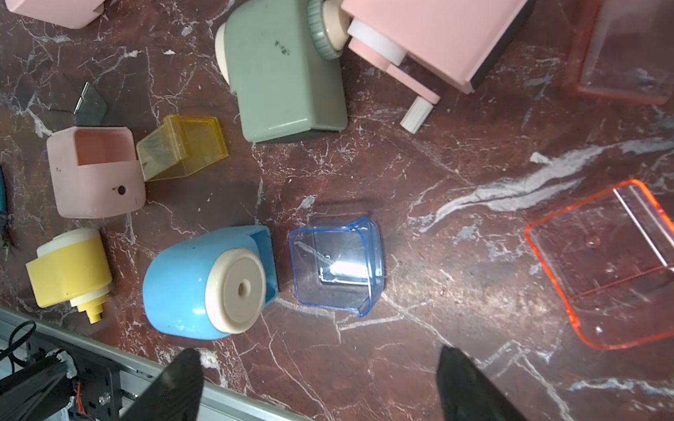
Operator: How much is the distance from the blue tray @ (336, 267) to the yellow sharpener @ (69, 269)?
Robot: 28.8 centimetres
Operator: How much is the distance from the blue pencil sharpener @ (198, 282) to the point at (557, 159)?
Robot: 21.5 centimetres
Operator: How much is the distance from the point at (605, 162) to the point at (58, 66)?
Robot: 51.5 centimetres
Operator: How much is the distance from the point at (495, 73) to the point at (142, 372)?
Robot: 43.6 centimetres
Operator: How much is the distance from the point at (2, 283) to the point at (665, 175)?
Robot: 76.6 centimetres
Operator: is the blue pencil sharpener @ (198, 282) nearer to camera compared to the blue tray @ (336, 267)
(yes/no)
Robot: yes
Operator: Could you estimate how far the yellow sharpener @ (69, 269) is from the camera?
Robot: 33.0 centimetres
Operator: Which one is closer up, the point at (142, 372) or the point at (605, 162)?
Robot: the point at (605, 162)
